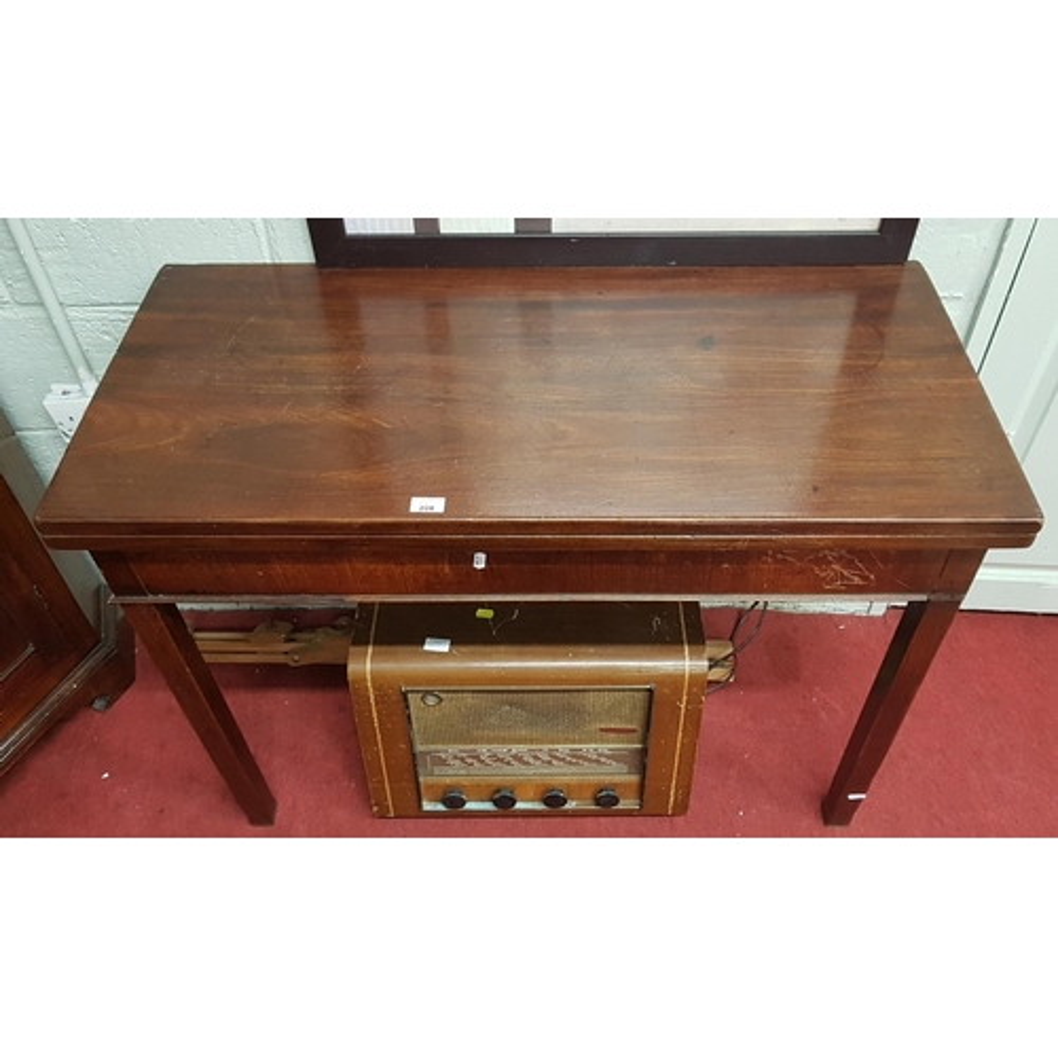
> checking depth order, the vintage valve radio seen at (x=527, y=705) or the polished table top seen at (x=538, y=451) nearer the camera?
polished table top
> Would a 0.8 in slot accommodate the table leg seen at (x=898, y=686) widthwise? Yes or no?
No.
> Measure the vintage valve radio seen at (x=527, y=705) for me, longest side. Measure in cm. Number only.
43.0
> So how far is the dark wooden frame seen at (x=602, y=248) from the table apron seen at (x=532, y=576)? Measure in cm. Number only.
45.3
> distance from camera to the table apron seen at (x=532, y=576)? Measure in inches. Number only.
63.2
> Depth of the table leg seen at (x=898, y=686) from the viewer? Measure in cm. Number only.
174.4
